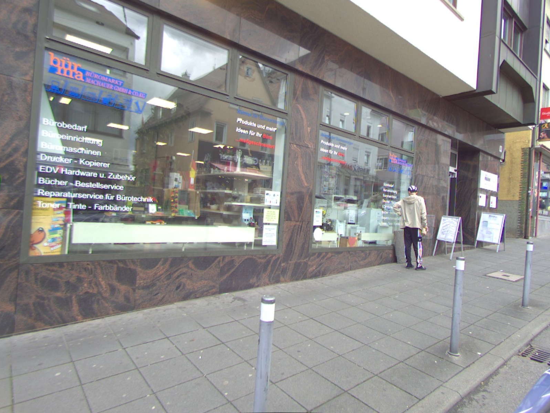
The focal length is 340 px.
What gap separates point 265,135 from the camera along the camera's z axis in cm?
513

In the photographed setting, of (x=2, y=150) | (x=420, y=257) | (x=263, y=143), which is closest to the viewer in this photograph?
(x=2, y=150)

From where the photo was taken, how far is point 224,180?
6.71 m

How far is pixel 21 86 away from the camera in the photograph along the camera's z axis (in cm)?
331

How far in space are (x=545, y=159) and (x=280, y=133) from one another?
1400 centimetres

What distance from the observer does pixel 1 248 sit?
3257mm

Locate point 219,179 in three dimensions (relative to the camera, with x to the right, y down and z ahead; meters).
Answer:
(-1.12, -0.51, 6.88)

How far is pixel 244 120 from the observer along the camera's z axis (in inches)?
192

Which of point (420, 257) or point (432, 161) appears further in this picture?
point (432, 161)

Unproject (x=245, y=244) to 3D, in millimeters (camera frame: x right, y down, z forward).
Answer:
(-481, 596, 5591)

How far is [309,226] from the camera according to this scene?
19.0 ft

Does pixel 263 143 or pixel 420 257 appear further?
pixel 420 257

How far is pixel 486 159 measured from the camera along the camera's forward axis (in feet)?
34.2

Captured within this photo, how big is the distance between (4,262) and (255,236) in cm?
324

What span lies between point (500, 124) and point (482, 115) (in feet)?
3.97

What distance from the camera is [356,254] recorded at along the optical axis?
21.7 ft

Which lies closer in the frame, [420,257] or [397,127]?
[420,257]

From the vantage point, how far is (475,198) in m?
10.4

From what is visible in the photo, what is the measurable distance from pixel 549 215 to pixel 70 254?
18.7 meters

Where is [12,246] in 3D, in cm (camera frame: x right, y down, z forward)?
(-250, 36, 332)

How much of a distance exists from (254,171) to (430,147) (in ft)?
16.1

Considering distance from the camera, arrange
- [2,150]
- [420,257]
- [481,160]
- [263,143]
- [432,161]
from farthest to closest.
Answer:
[481,160], [432,161], [420,257], [263,143], [2,150]

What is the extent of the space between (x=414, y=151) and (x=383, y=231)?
1921 mm
